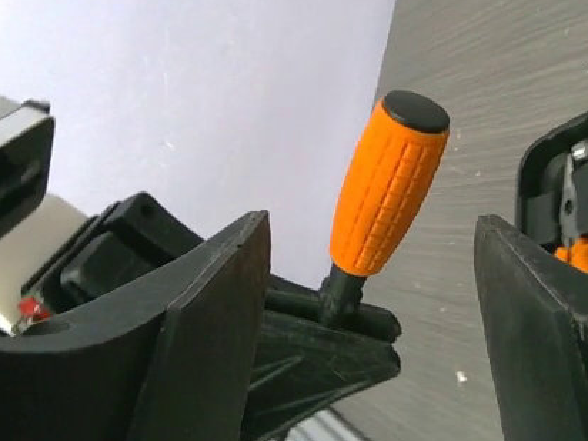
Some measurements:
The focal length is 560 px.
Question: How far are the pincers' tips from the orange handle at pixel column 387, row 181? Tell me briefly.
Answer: Estimated at 0.019 m.

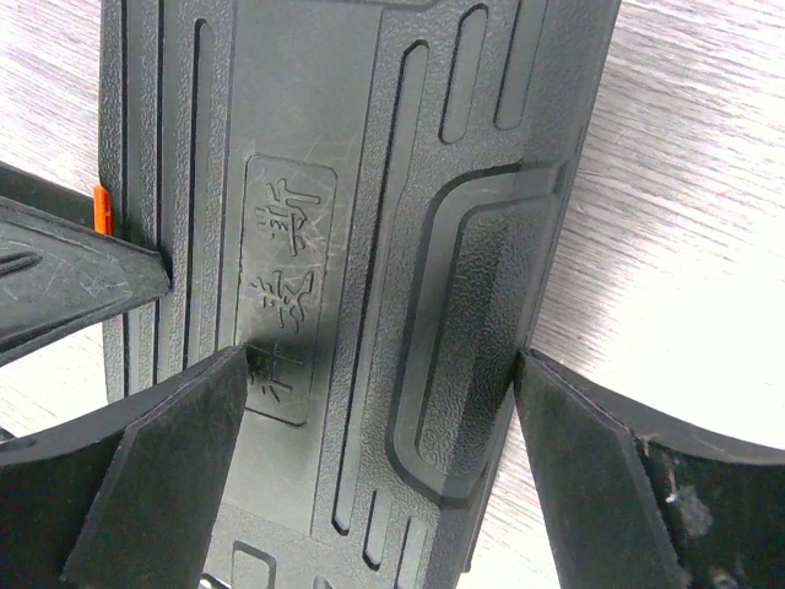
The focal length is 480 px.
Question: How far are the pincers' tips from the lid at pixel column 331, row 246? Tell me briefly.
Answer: Estimated at 0.041 m.

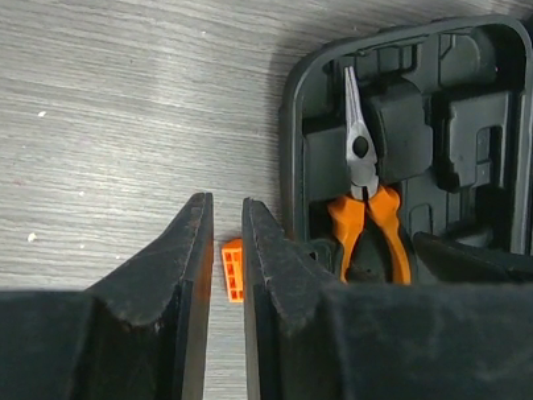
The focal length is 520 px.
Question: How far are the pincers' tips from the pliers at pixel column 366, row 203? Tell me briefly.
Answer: Estimated at 0.161 m.

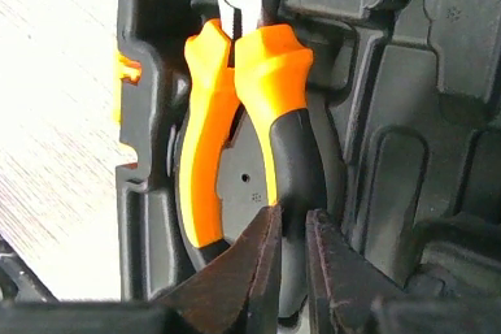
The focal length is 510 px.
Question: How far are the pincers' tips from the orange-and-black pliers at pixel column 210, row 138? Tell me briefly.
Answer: Estimated at 0.039 m.

